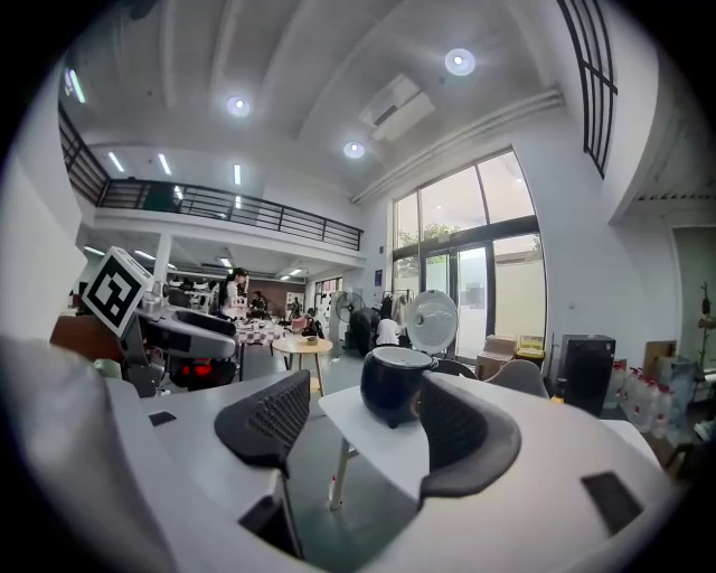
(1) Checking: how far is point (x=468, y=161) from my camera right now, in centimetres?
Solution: Around 352.3 centimetres.
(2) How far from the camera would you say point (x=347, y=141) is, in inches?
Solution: I'd say 170.6 inches.
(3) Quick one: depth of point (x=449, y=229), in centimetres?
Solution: That's 408.9 centimetres.
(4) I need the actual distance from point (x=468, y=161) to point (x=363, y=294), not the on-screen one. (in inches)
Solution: 215.0 inches
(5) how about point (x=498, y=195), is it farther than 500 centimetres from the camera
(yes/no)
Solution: no
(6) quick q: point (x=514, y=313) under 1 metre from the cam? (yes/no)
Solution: no
